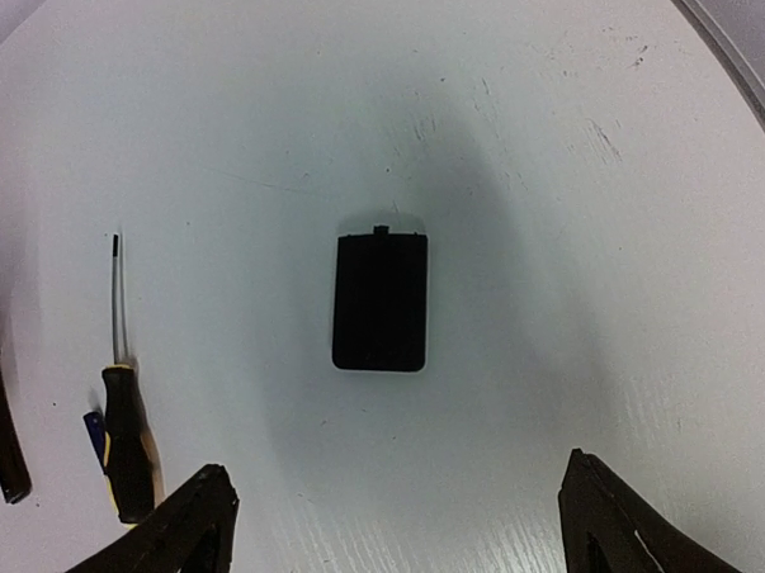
(1) Suppose you drive the end effector forward by 20 cm. Would you still come up short of the small black battery cover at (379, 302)? Write 1 for yes and 0 for no.
Solution: 0
(2) Where does the small black battery cover sit laterally compared with the fingertips? Tell me briefly.
Solution: 0.5 cm to the left.
